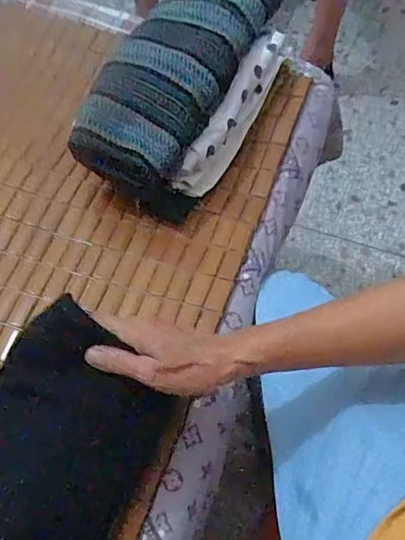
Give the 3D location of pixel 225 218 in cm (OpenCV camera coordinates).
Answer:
(2.7, -5.4, 61.1)

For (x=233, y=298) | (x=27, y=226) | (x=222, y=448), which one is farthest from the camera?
(x=27, y=226)

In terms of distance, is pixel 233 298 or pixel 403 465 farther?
pixel 233 298

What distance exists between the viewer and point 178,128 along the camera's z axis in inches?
23.15

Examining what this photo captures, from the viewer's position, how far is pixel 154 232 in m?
0.617

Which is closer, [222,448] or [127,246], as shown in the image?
[222,448]

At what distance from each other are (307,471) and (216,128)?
0.388m

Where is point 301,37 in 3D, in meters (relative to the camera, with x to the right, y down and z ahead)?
(0.311, -0.699, 1.778)

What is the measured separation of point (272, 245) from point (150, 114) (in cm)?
19.1

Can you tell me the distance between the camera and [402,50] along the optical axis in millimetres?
1551

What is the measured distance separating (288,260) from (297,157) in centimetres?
48.1

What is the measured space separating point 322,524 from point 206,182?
1.278ft

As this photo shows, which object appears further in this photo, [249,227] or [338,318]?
[249,227]

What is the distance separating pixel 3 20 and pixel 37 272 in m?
0.445

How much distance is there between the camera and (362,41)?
4.921ft

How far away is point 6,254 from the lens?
60.2 centimetres

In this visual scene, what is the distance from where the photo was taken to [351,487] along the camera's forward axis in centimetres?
38.1

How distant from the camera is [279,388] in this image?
49.8 centimetres

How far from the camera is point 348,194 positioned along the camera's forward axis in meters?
1.252

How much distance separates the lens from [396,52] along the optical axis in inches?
60.85

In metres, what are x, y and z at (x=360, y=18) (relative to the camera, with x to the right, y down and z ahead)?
(0.420, -0.646, 1.527)

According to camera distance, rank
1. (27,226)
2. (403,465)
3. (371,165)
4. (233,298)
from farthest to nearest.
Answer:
(371,165), (27,226), (233,298), (403,465)

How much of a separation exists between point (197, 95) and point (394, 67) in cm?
113.2
